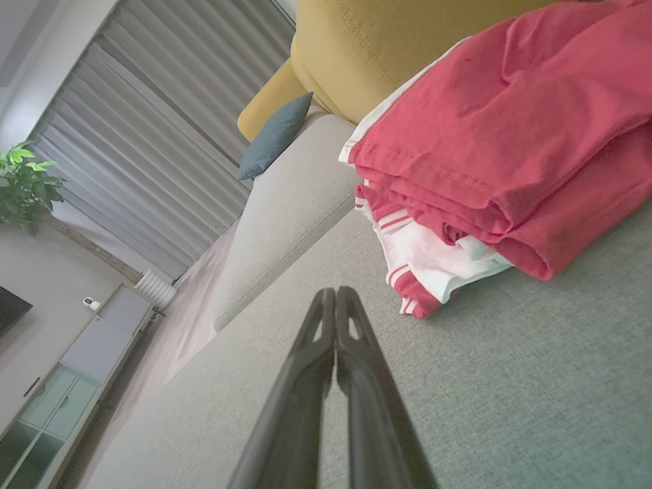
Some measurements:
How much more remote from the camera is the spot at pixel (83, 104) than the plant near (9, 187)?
0.61 metres behind.
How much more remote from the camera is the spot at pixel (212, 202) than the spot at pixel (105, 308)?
1.18 metres behind.
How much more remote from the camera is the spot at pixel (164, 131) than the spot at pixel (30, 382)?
1.38 metres behind.
